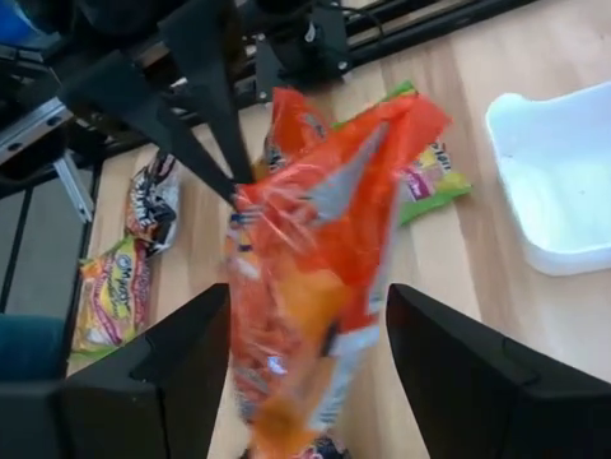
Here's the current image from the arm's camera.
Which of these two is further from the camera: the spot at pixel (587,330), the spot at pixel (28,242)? The spot at pixel (28,242).
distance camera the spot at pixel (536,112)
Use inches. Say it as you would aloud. Fourteen inches.
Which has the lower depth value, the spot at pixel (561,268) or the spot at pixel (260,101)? The spot at pixel (561,268).
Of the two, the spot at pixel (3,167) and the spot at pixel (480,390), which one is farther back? The spot at pixel (3,167).
